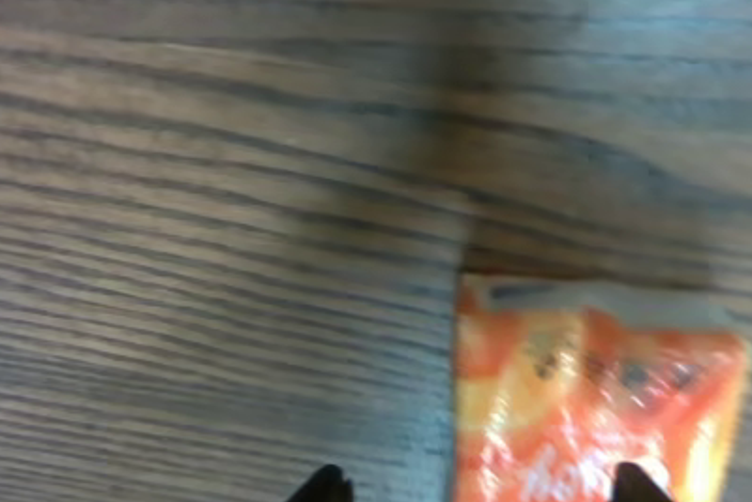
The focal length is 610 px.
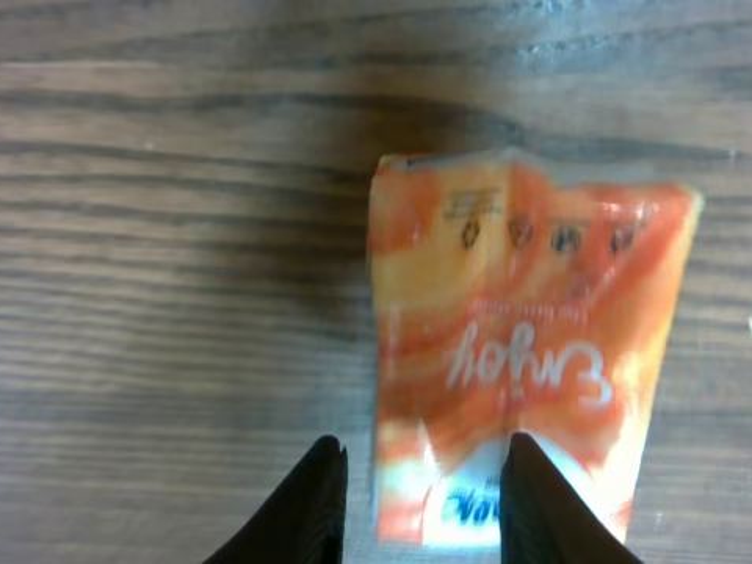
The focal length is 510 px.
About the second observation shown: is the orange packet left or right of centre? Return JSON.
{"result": "right"}

